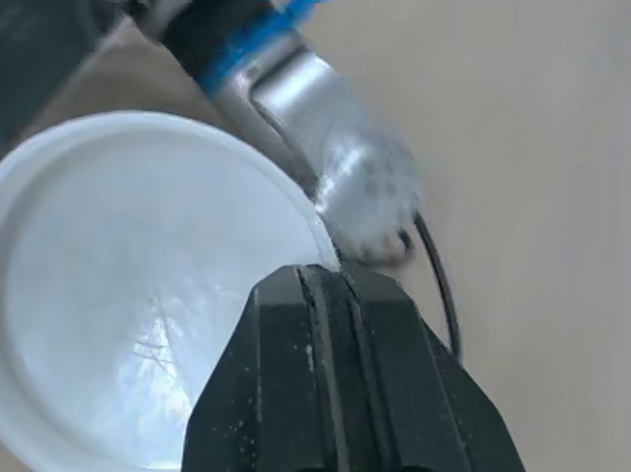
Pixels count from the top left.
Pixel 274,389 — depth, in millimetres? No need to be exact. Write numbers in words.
Sixty-three millimetres.
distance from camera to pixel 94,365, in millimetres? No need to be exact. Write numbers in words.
One hundred three millimetres.
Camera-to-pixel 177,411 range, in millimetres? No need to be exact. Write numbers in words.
One hundred three millimetres.
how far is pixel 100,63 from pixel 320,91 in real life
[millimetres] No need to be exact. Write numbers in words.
One hundred forty-six millimetres.
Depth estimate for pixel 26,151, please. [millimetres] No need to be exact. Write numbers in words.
Ninety-four millimetres.
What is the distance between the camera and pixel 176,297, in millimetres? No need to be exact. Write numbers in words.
One hundred eight millimetres.
